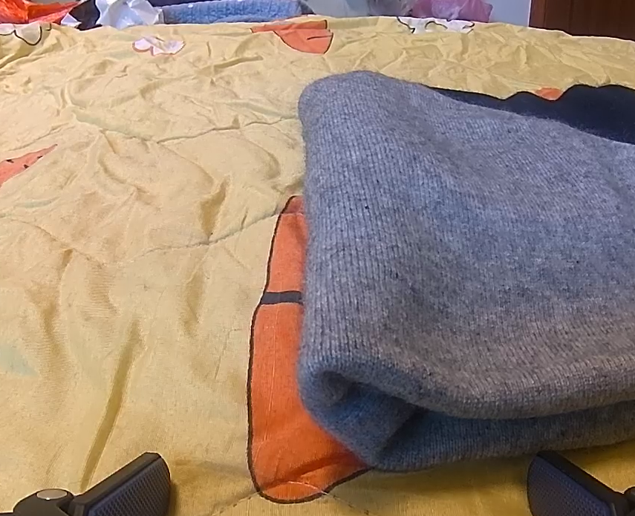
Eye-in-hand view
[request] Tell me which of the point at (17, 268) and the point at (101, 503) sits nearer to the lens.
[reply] point at (101, 503)
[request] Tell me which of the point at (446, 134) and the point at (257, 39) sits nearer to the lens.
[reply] point at (446, 134)
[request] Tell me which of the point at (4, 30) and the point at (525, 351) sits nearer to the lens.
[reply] point at (525, 351)
